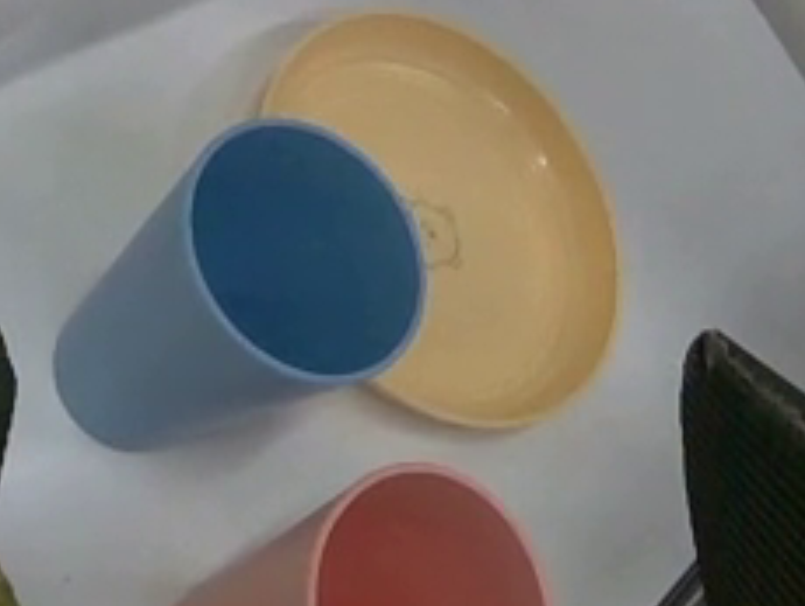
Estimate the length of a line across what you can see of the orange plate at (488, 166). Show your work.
Physical size ≈ 19.9 cm
Opposite edges: (379, 15), (542, 418)
Apparent size = √((542 − 379)² + (418 − 15)²) = 435 px
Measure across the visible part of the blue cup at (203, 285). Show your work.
Physical size ≈ 13.1 cm
Opposite edges: (62, 333), (410, 217)
Apparent size = √((410 − 62)² + (333 − 217)²) = 367 px
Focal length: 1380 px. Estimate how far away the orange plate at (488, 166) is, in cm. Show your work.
Distance = focal length × physical size ÷ apparent size = 1380 × 19.9 ÷ 435 = 63.1 cm
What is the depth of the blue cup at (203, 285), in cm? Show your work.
Distance = focal length × physical size ÷ apparent size = 1380 × 13.1 ÷ 367 = 49.3 cm
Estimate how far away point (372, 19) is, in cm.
63.6
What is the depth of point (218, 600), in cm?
43.1
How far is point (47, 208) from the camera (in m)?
0.520
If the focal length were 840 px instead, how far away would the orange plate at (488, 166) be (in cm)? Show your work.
Distance = focal length × physical size ÷ apparent size = 840 × 19.9 ÷ 435 = 38.4 cm
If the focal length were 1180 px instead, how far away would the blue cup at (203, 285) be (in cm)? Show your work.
Distance = focal length × physical size ÷ apparent size = 1180 × 13.1 ÷ 367 = 42.1 cm
